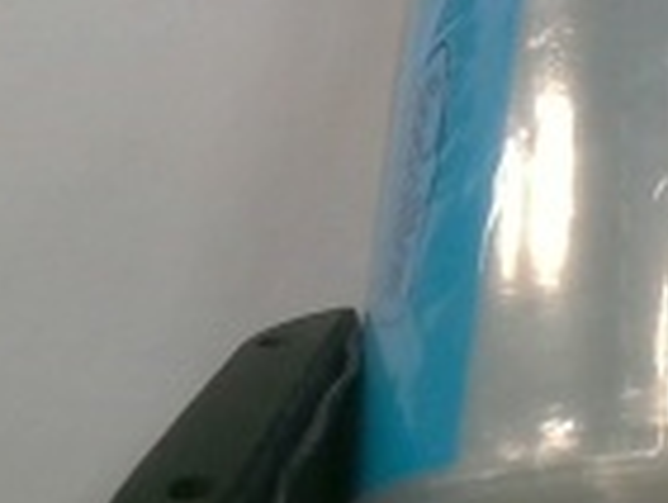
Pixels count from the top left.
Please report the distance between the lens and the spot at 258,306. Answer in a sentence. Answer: The range from the camera to the spot at 258,306 is 0.145 m.
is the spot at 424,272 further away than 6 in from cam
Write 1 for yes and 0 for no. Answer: 0
